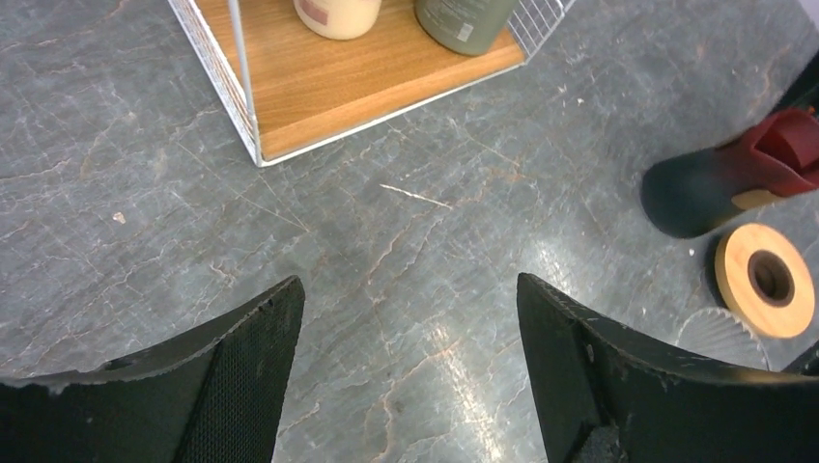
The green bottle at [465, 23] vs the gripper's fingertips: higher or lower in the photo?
higher
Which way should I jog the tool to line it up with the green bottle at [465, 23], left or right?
right
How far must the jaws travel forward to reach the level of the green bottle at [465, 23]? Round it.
31 cm
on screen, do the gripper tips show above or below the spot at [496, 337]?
above
